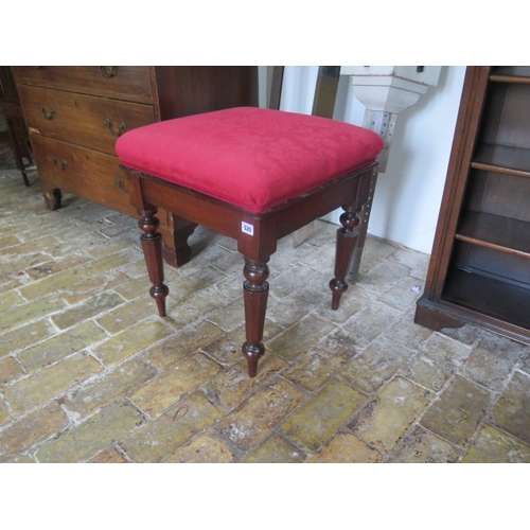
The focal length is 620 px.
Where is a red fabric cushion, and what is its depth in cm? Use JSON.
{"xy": [249, 154], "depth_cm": 133.2}
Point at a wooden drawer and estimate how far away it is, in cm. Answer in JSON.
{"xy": [91, 81], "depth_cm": 189.5}
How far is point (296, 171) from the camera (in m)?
1.34
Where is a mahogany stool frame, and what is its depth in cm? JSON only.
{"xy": [251, 235], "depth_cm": 135.3}
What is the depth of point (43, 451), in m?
1.39
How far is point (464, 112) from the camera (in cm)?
150.7
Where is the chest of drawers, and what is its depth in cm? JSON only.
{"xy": [109, 112], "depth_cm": 190.4}
